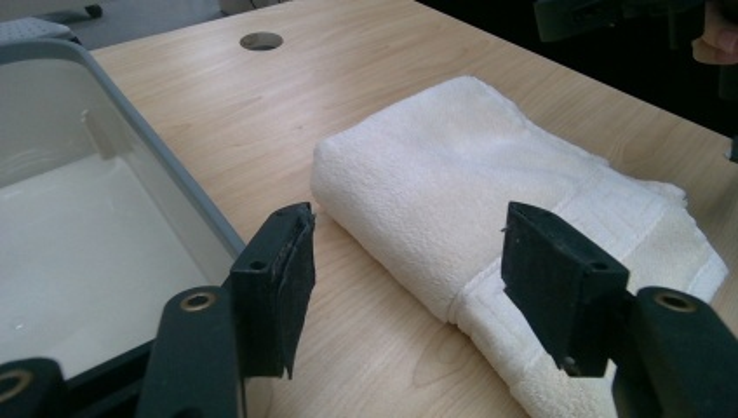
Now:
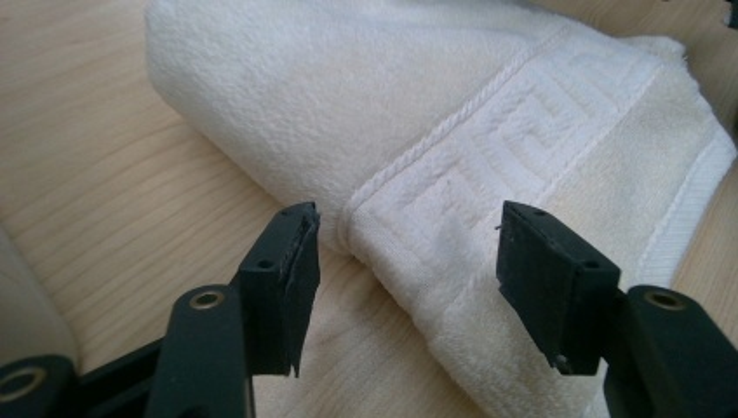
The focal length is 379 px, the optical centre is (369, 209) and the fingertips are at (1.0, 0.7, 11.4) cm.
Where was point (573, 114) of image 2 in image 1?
[606, 238]
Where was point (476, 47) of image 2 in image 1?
[539, 188]
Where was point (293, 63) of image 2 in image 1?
[424, 195]
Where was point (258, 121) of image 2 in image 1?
[400, 230]
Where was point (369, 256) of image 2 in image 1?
[473, 326]
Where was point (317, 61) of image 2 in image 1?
[439, 195]
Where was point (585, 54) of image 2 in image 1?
[613, 194]
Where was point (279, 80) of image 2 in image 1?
[415, 206]
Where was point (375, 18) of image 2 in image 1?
[472, 163]
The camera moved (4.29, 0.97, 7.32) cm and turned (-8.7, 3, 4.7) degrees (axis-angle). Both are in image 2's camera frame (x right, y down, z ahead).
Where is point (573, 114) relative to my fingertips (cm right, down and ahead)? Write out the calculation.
Match in image 1: (606, 238)
Lens distortion: small
With the camera's turn undone = (606, 238) rotated by (8.7, -3, -4.7) degrees = (579, 162)
Disparity in y = 162 - 114 = 48 px
Pixels from centre = 162 - 209 = -47 px
Depth = (focal length * move down - pixels from centre * move ahead) / disparity = (379 * 0.97 - (-47) * 7.32) / 48 = (367.63 - (-344.04)) / 48 = 711.67 / 48 = 14.8 cm
Right of the camera = (x - centre x) * depth / focal length = (573 - 369) * 14.8 / 379 = 8.0 cm
Down from the camera = (y - centre y) * depth / focal length = (114 - 209) * 14.8 / 379 = -3.7 cm
Offset = (right, down, depth) - fingertips = (8.0, -3.7, 14.8) - (1.0, 0.7, 11.4) = (7.0, -4.4, 3.4) cm
Between the fingers? no
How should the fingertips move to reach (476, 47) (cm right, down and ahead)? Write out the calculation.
Match in image 1: (539, 188)
Lens distortion: small
With the camera's turn undone = (539, 188) rotated by (8.7, -3, -4.7) degrees = (515, 117)
Disparity in y = 117 - 47 = 70 px
Pixels from centre = 117 - 209 = -92 px
Depth = (focal length * move down - pixels from centre * move ahead) / disparity = (379 * 0.97 - (-92) * 7.32) / 70 = (367.63 - (-673.44)) / 70 = 1041.07 / 70 = 14.9 cm
Right of the camera = (x - centre x) * depth / focal length = (476 - 369) * 14.9 / 379 = 4.2 cm
Down from the camera = (y - centre y) * depth / focal length = (47 - 209) * 14.9 / 379 = -6.4 cm
Offset = (right, down, depth) - fingertips = (4.2, -6.4, 14.9) - (1.0, 0.7, 11.4) = (3.2, -7.1, 3.5) cm
Between the fingers? no
